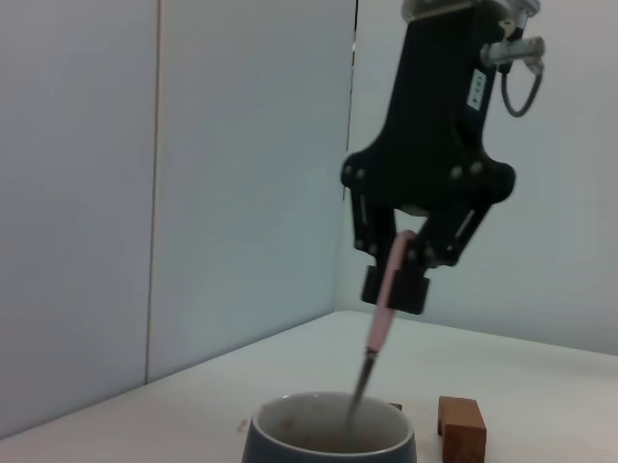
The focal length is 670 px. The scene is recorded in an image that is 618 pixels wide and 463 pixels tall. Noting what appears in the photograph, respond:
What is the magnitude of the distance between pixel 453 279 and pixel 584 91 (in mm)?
295

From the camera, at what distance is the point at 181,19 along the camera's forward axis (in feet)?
2.064

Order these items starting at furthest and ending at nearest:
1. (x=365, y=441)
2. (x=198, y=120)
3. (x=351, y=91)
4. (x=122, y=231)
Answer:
(x=351, y=91) → (x=198, y=120) → (x=122, y=231) → (x=365, y=441)

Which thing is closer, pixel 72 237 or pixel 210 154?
pixel 72 237

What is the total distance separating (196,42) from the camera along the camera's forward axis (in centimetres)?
65.1

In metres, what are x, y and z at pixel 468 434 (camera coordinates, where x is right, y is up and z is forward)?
(0.113, -0.145, 0.477)

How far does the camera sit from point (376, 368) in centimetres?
71.8

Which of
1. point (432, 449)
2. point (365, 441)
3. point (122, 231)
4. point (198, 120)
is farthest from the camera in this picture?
point (198, 120)

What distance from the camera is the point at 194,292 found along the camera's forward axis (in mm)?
690

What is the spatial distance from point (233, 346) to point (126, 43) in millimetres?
354

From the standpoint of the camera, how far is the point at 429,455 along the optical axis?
502 mm

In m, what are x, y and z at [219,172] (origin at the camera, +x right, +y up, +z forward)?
(-0.094, 0.062, 0.708)

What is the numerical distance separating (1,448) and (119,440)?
81mm

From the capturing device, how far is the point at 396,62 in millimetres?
951

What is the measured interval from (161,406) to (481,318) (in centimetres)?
49.8

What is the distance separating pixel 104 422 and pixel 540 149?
24.80 inches

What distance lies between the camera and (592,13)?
84.3 cm

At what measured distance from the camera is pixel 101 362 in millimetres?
583

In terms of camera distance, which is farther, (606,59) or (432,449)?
(606,59)

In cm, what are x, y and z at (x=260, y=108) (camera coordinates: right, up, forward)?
(-5.5, 13.9, 76.6)

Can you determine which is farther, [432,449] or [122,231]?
[122,231]

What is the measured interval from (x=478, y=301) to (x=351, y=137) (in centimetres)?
29.6

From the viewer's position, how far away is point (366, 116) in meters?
0.976
